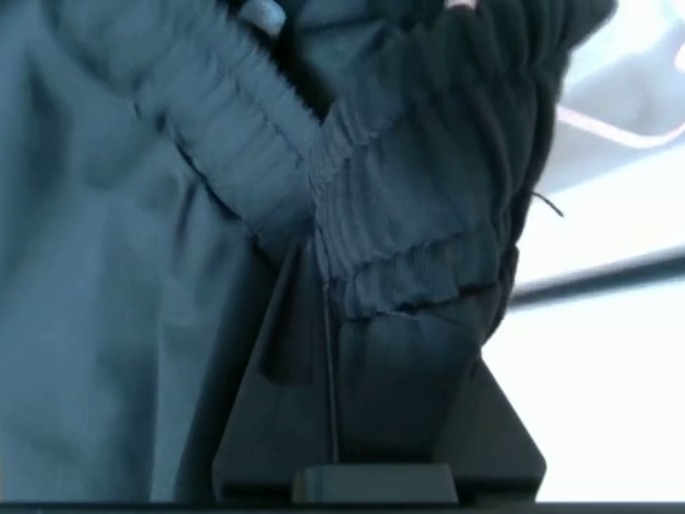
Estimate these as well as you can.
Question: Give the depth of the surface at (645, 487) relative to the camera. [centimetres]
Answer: 74.6

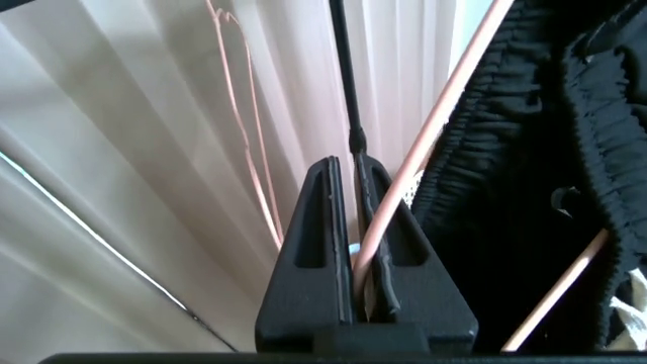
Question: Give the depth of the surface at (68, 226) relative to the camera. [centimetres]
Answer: 55.3

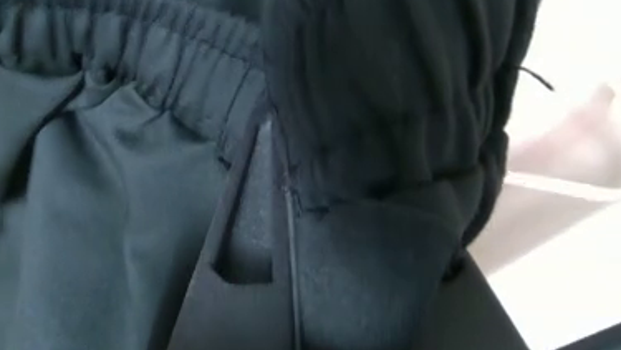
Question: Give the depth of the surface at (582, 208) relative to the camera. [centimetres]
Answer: 59.8

